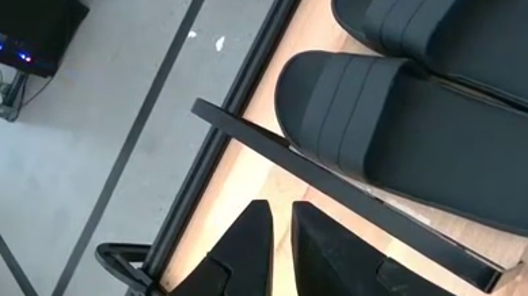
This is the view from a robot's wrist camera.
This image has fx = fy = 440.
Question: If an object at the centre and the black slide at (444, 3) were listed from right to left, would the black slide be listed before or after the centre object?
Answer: Before.

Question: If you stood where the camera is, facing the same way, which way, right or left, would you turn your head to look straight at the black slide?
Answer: Right.

